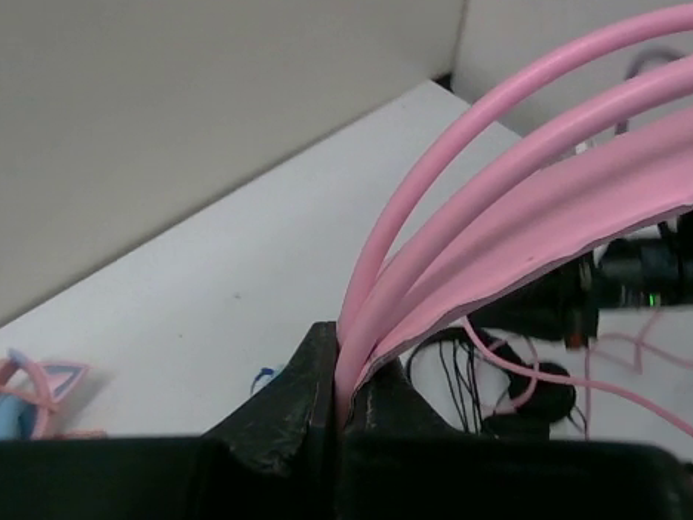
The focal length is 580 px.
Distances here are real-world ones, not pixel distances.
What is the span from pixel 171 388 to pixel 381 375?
0.58m

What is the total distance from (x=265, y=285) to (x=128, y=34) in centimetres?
31.4

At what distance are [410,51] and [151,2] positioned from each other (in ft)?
1.53

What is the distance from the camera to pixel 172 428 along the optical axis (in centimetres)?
61.3

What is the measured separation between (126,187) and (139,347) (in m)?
0.19

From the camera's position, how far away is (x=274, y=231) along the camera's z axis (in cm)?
78.9

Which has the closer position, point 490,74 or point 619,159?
point 619,159

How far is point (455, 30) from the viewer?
0.97 metres

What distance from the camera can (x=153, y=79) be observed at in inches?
24.70

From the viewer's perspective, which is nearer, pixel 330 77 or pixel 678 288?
pixel 678 288

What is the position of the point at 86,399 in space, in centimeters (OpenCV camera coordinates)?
(-27.8, 14.9, 63.0)

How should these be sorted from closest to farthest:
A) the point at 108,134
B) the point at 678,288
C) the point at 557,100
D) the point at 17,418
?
the point at 678,288
the point at 17,418
the point at 108,134
the point at 557,100

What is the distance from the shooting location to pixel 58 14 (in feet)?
1.70

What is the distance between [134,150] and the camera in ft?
2.19

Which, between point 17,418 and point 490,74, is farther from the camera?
point 490,74

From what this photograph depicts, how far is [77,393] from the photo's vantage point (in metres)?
0.63

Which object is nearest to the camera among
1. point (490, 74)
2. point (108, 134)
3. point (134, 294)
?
point (108, 134)

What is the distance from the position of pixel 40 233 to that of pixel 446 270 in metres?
0.65

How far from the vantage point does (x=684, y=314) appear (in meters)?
0.73

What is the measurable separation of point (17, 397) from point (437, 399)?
422 millimetres

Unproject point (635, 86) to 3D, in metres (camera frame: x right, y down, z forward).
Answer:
(0.043, -0.025, 0.084)

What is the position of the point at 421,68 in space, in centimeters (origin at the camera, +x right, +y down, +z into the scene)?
(12.6, -31.9, 97.9)

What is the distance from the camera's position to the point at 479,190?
9.3cm
